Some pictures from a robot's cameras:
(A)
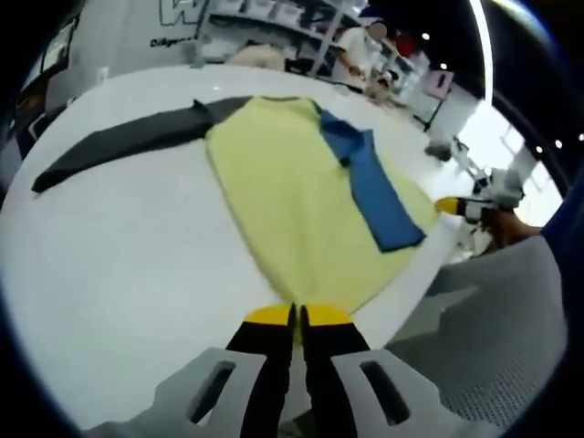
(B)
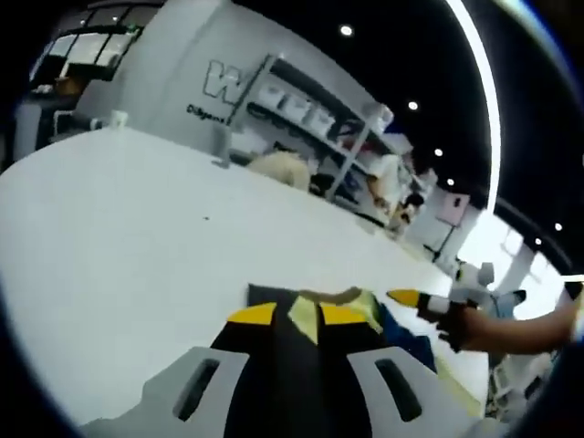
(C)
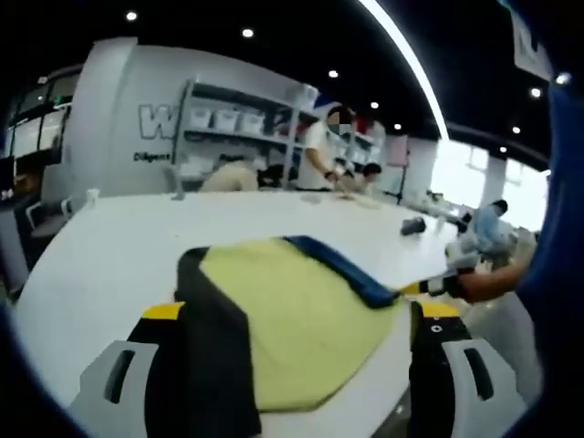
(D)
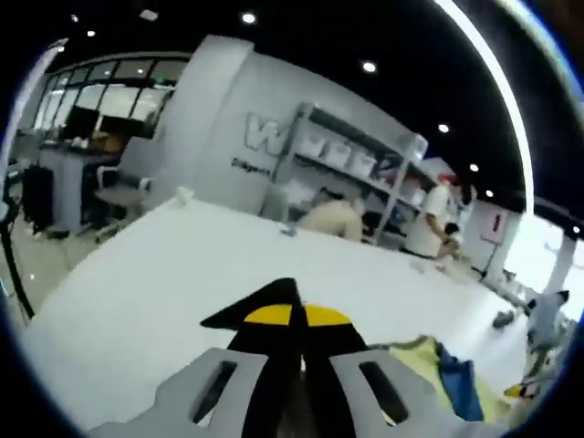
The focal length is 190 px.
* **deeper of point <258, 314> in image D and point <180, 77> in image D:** point <180, 77> in image D
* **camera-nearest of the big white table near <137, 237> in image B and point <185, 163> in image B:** big white table near <137, 237> in image B
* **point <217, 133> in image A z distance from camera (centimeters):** 23
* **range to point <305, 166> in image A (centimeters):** 24
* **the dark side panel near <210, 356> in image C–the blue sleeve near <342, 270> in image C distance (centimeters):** 33
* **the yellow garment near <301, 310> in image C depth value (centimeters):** 31
